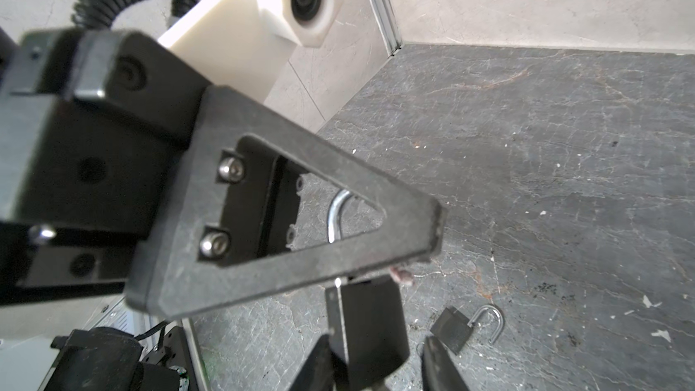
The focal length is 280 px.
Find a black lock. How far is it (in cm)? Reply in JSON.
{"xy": [368, 341], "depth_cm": 8.2}
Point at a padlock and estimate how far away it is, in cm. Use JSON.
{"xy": [453, 327], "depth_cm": 27.5}
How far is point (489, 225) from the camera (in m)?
0.335
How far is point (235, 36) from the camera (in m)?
0.109
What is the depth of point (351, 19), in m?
0.694
